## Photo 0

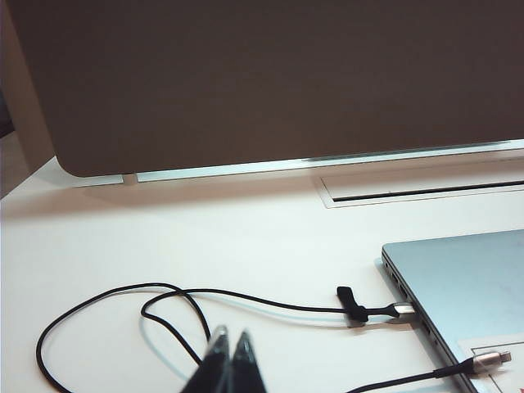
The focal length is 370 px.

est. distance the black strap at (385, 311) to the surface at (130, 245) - 308 millimeters
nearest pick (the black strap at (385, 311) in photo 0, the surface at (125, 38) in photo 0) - The black strap at (385, 311) in photo 0
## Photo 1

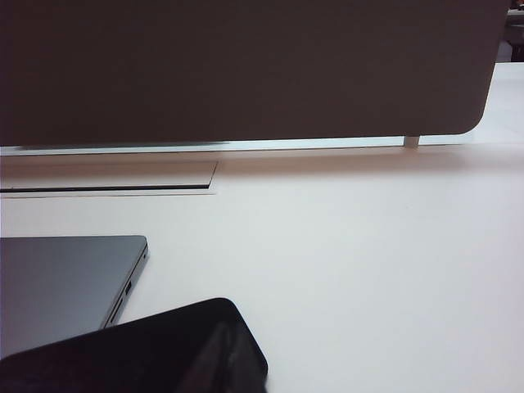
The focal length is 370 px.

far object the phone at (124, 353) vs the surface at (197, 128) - The surface at (197, 128)
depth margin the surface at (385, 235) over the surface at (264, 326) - 104 millimeters
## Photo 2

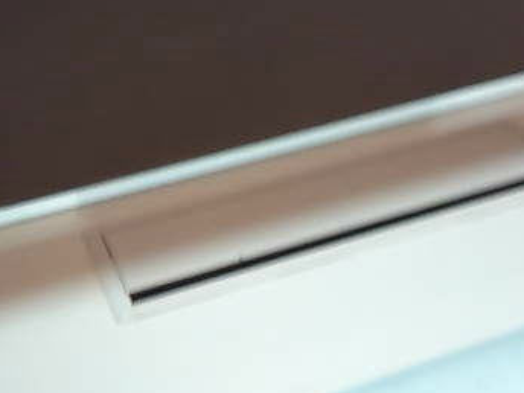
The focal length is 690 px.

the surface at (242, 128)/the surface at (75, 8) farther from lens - The surface at (242, 128)
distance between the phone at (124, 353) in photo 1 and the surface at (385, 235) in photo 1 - 276 millimeters
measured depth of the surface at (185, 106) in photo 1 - 587 millimeters
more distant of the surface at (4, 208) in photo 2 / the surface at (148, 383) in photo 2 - The surface at (4, 208) in photo 2
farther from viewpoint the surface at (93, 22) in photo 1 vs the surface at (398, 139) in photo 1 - The surface at (398, 139) in photo 1
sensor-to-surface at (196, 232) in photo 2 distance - 529 millimeters
